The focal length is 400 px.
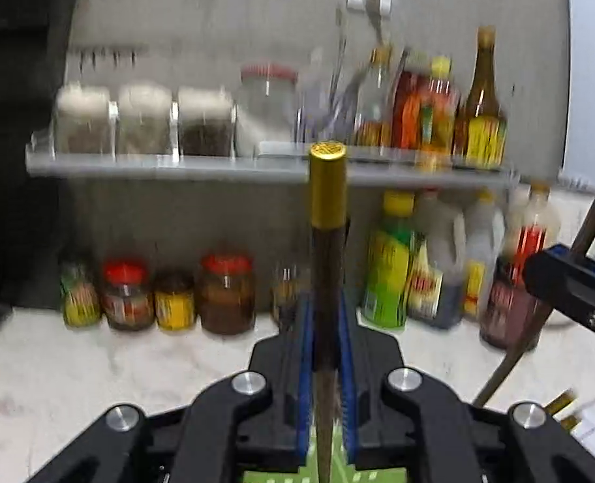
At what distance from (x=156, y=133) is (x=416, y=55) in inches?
17.41

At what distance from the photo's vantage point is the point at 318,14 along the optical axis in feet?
2.001

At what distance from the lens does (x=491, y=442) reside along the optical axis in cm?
6.7

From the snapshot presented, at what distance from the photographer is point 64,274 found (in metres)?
0.574

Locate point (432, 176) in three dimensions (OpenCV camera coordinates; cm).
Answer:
(21.2, -10.0, 60.0)

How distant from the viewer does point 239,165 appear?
0.524 metres

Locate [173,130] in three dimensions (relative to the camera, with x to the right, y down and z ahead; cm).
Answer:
(-17.9, -15.5, 53.9)

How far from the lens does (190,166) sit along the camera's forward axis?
1.644 feet

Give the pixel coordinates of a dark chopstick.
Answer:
(326,290)

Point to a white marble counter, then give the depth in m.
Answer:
(61,375), 0.473 m

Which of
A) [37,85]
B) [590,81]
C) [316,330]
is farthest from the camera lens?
[590,81]

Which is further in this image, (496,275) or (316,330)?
(496,275)

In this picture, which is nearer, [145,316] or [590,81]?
[145,316]

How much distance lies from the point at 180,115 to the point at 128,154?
92 mm

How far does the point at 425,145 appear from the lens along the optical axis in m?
0.619

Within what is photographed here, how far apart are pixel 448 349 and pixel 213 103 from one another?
1.778 ft

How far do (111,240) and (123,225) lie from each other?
1.38 inches

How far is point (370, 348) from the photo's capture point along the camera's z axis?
0.095m

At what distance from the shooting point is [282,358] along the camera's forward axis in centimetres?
9.4
